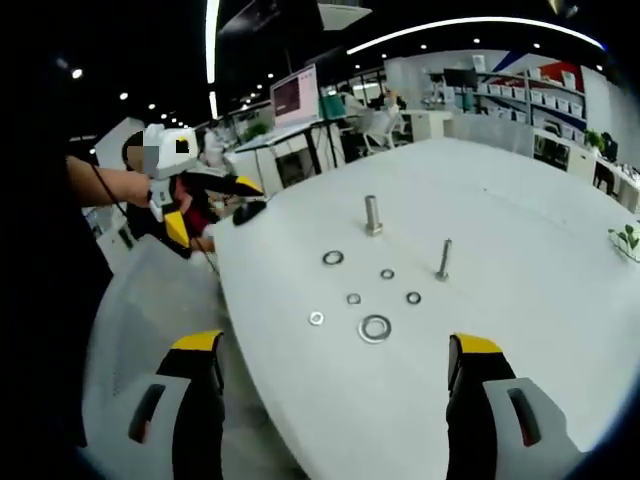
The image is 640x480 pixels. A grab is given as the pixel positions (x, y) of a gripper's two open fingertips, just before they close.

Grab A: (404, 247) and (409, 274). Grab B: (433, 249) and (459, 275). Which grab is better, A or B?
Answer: B

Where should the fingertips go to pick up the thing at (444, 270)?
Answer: [[423, 260], [465, 262]]

